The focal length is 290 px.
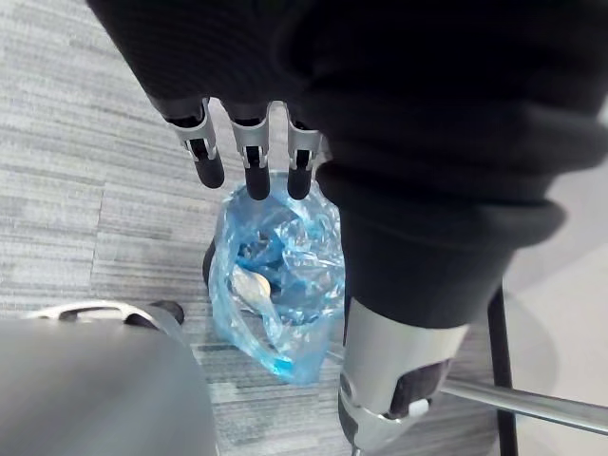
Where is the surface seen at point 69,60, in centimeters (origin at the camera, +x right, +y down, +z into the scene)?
(-44.5, -32.5, 52.2)

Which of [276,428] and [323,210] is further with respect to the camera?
[276,428]

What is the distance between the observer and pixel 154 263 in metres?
0.532

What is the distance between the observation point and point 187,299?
54.7 centimetres

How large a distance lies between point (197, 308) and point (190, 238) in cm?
13.5

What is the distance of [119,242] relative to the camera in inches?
20.18

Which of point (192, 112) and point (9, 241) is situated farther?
point (9, 241)

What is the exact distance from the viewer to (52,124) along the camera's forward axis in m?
0.496

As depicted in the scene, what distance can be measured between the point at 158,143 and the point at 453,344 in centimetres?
63.1

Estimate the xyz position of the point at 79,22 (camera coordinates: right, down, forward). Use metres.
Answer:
(-0.443, -0.409, 0.537)

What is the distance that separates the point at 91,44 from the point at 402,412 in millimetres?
764

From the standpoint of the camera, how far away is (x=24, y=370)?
0.118m

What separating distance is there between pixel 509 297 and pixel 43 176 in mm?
1183

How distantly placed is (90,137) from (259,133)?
1.831 ft

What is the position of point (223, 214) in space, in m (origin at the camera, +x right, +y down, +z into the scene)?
(-0.114, -0.029, 0.370)

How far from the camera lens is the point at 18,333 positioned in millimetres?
145

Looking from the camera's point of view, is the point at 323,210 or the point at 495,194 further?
the point at 323,210

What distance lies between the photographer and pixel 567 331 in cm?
75.0

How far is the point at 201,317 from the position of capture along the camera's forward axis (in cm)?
55.4

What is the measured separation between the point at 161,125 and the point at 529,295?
1.057m

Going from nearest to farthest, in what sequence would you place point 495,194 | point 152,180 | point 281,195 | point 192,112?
point 495,194 → point 192,112 → point 281,195 → point 152,180

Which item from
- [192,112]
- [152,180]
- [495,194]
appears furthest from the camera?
[152,180]

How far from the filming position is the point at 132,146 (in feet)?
1.790
